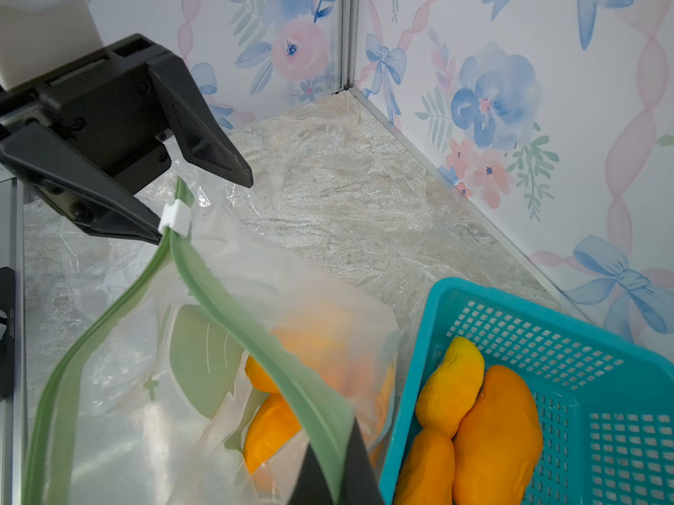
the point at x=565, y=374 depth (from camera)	0.353 m
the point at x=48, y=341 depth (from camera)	0.398 m
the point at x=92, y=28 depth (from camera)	0.160 m
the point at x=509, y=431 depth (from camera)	0.297 m
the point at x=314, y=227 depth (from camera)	0.500 m
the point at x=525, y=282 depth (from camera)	0.453 m
